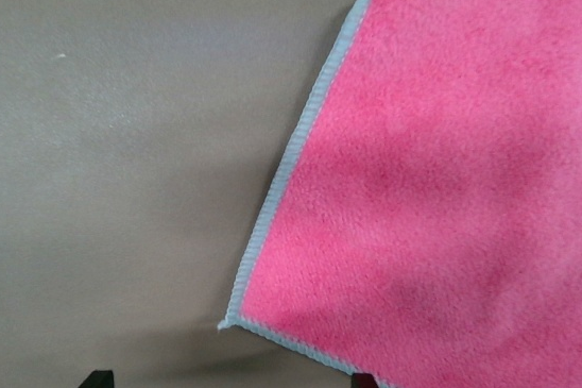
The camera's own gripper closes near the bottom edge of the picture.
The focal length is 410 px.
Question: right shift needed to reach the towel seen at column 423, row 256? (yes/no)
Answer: Yes.

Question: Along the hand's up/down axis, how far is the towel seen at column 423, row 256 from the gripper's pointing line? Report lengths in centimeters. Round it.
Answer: Up 5 cm.

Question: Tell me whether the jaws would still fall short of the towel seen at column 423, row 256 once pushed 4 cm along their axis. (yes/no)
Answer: No.

